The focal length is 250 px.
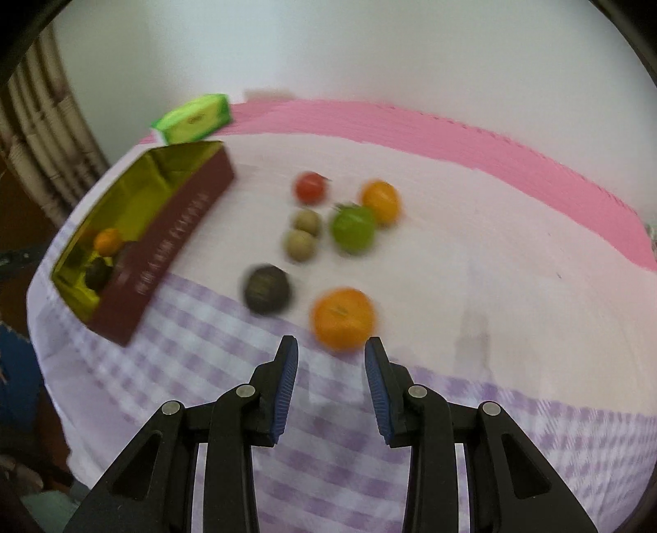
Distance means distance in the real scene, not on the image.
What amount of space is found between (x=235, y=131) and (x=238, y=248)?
271mm

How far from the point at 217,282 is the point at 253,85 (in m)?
0.45

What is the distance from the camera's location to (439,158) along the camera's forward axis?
10.60 inches

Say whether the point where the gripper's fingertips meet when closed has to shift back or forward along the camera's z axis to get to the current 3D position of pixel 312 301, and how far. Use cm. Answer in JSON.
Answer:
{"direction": "forward", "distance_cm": 5.4}

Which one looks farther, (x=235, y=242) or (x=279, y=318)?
(x=235, y=242)

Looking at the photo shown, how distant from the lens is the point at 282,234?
219 mm

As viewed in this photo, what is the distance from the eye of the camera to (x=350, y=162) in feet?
0.89

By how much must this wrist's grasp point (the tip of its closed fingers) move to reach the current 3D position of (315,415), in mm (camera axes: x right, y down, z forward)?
(-9, 50, 13)

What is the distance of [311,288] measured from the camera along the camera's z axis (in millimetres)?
189

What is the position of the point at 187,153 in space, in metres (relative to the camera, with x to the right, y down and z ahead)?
(-0.184, -0.162, 0.265)

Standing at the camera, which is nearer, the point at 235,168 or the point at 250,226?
the point at 250,226

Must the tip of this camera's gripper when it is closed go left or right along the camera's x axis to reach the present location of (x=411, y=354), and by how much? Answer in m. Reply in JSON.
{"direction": "right", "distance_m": 0.054}

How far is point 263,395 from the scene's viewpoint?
0.254 ft

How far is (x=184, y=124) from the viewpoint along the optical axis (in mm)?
310

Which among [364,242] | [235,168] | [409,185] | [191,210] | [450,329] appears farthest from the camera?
[235,168]

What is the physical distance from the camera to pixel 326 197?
0.24 m

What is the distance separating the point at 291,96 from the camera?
0.40 meters

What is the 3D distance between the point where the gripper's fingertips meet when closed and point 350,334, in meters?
0.02

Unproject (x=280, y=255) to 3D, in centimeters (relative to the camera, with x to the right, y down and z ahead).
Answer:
(-4.0, -1.8, 20.7)

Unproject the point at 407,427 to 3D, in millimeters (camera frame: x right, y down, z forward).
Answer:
(23, 44, 63)

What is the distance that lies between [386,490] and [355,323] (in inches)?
4.38

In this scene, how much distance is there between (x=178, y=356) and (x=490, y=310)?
0.24 m

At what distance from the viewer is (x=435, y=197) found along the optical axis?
0.762 feet

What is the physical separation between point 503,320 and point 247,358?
193mm

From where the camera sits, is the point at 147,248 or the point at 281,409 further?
the point at 147,248

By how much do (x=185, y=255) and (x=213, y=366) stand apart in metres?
0.12

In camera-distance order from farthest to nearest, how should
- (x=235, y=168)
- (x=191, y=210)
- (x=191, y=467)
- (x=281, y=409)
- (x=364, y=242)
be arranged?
1. (x=235, y=168)
2. (x=191, y=210)
3. (x=364, y=242)
4. (x=281, y=409)
5. (x=191, y=467)
